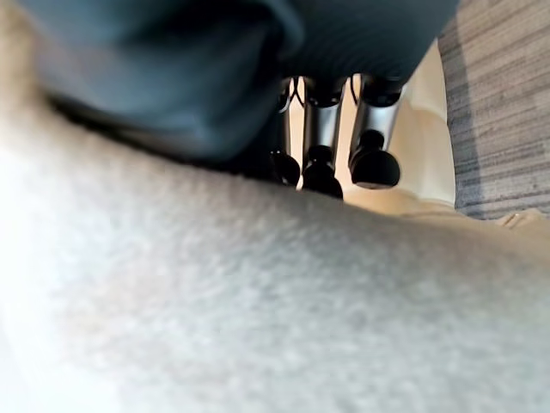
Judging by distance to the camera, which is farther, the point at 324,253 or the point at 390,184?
the point at 390,184

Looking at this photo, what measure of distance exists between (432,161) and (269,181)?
0.59 m

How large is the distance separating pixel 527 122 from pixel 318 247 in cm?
75.2

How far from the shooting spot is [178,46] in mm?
45

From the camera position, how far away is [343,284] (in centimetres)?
6.2

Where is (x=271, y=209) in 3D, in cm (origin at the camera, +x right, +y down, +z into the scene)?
(0.2, -0.2, 6.3)

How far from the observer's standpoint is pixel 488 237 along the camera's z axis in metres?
0.07

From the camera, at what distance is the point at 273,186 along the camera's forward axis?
6.6 cm

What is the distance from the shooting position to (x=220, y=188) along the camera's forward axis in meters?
0.06

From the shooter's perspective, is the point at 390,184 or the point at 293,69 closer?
the point at 293,69

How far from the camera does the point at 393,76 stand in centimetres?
7.9

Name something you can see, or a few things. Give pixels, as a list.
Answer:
- cushion [275,302]

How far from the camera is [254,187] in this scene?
6.4 centimetres

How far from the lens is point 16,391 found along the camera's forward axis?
2.64 inches

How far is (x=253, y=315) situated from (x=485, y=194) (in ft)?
2.44

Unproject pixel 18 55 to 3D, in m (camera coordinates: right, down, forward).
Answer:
(-0.046, -0.031, 0.050)

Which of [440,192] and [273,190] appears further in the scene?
[440,192]

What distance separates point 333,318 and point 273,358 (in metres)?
0.02
